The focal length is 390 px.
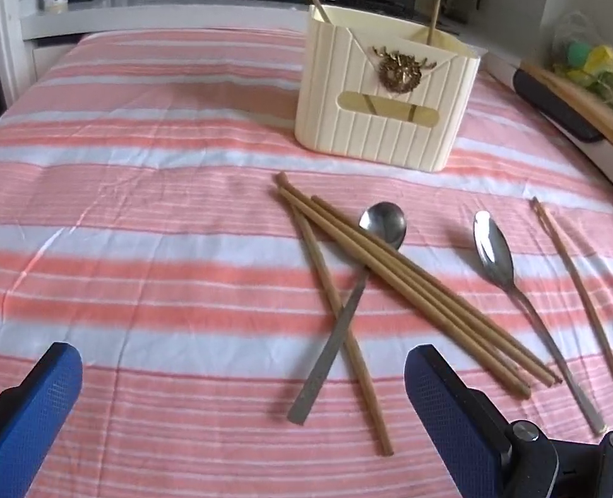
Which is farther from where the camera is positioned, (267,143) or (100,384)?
(267,143)

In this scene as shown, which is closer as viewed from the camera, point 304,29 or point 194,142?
point 194,142

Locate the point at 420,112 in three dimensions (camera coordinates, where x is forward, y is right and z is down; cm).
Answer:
(33.4, 10.9, -12.3)

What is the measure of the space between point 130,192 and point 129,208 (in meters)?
0.02

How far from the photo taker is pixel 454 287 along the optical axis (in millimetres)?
269

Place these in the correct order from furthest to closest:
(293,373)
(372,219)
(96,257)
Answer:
(372,219) > (96,257) > (293,373)

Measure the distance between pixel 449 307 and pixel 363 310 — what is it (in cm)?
6.0

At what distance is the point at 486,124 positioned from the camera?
1.661 ft

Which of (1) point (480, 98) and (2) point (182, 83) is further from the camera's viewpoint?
(1) point (480, 98)

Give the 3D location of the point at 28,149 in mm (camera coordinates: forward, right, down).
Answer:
(297, -265, -96)

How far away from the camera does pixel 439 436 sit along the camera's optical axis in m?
0.09

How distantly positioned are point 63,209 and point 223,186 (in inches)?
5.04

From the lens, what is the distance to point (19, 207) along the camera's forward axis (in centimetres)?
24.5

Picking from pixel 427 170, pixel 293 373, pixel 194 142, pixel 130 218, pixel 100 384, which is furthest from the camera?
pixel 427 170

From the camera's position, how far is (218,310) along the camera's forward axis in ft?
0.72

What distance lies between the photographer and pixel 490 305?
0.859ft

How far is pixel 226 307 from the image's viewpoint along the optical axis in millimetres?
222

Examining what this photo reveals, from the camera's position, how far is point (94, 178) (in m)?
0.28

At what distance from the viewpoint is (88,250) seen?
0.23m

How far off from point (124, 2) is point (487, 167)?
2.414 ft

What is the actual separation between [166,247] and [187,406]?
11.2cm

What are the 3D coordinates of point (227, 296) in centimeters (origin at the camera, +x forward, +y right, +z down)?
(22.8, -4.7, 2.9)

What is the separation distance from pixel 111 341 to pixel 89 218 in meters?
0.11
